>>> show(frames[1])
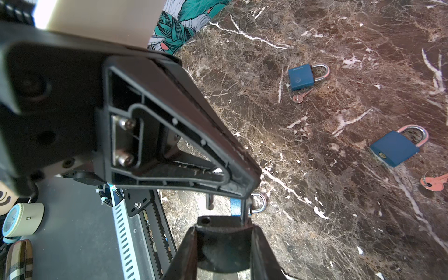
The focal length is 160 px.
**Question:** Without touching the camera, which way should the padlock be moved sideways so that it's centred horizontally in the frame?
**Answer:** Left.

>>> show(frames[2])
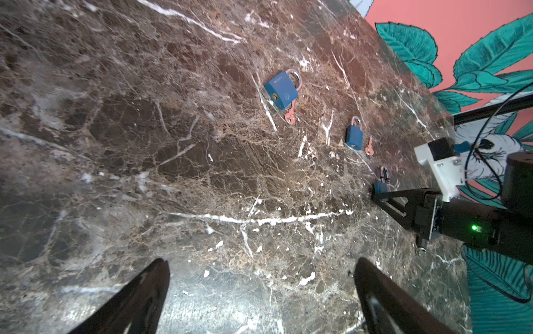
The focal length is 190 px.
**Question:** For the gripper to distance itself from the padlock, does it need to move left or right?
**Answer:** Left.

